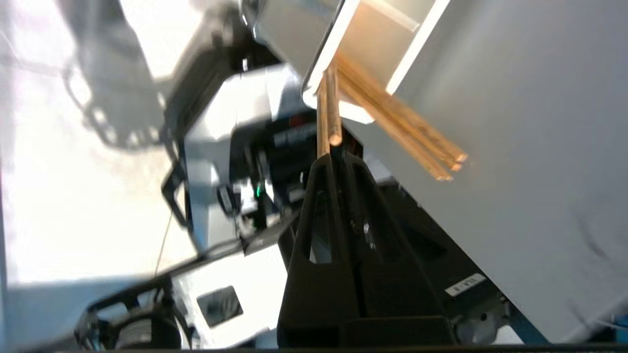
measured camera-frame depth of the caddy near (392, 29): 9 in.
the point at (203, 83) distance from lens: 23 in.
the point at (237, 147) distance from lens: 24 in.
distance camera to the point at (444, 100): 9 in.
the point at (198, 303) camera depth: 18 in.
